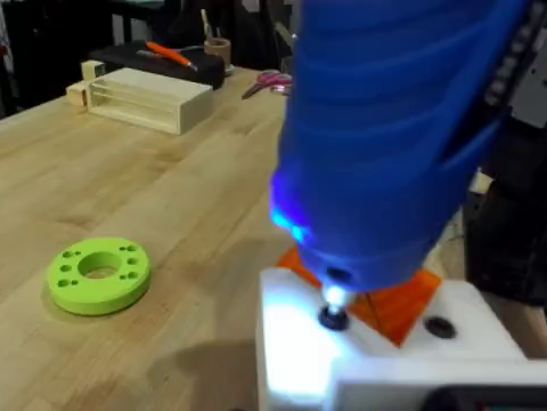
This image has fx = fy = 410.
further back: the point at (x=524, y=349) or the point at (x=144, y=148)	point at (x=144, y=148)
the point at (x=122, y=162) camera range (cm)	56.5
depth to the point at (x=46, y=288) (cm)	35.9
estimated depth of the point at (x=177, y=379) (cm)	30.3
